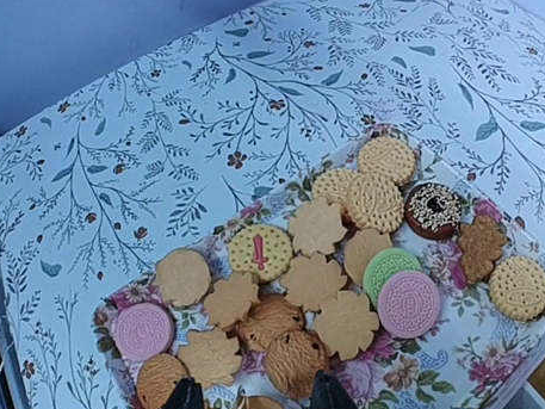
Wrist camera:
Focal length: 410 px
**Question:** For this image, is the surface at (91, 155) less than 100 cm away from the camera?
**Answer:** yes

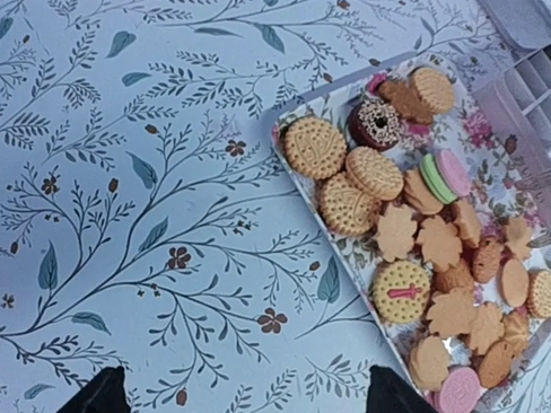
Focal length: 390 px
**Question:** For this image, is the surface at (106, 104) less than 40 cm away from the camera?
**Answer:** yes

